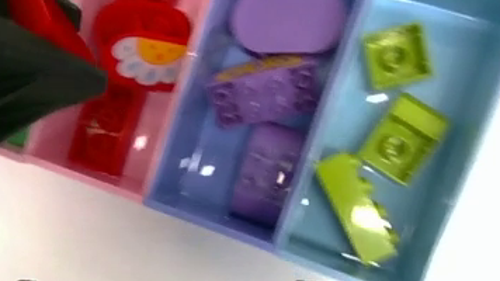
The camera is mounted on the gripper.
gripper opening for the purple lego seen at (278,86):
3.5 centimeters
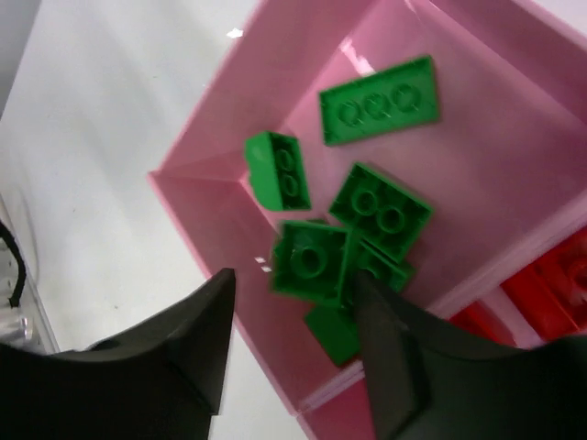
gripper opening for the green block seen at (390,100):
3.2 centimeters
